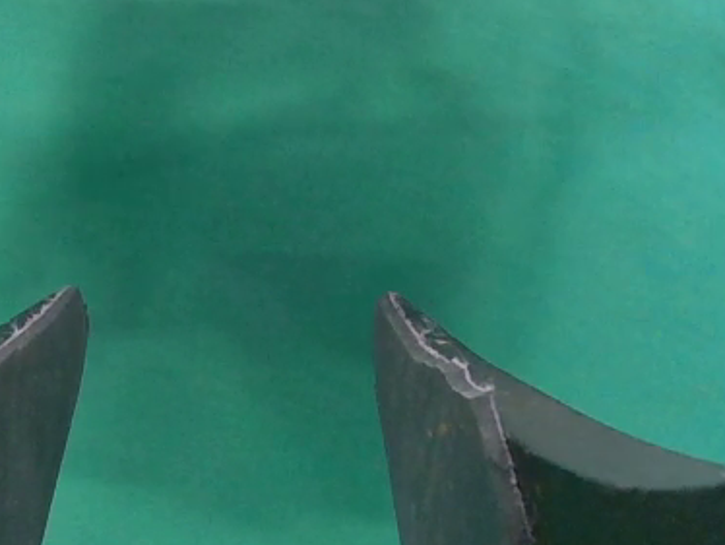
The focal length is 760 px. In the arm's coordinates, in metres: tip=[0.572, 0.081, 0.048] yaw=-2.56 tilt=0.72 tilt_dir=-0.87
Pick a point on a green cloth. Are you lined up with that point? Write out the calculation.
Green cloth: pixel (617, 183)
Where the gripper would land, going straight down: (241, 280)
Error right in the picture ≈ 0.080 m
Error up in the picture ≈ 0.024 m
Picture right, in the arm's axes = (cos(yaw), sin(yaw)) = (cos(-2.56), sin(-2.56)) = (-0.836, -0.549)
Picture up, in the arm's axes = (-sin(yaw), cos(yaw)) = (0.549, -0.836)
Move = error right * picture right + error up * picture up = 0.080 * (-0.836, -0.549) + 0.024 * (0.549, -0.836) = (-0.054, -0.064) m
Target = tip + move = (0.572, 0.081) + (-0.054, -0.064) = (0.518, 0.017) m
Distance to move = sqrt((-0.054)^2 + (-0.064)^2) = 0.084 m
Lined up (within 0.02 m)? 0.084 >= 0.02, so no
